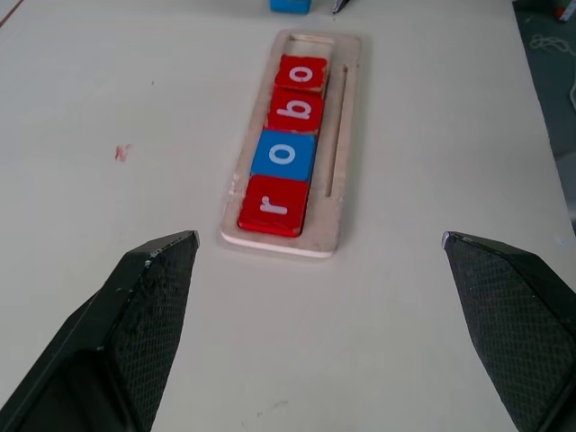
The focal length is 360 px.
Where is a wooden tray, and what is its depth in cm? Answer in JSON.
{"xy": [317, 242], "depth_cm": 17.4}
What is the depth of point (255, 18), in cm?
26.1
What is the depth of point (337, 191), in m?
0.188
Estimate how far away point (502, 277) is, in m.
0.075
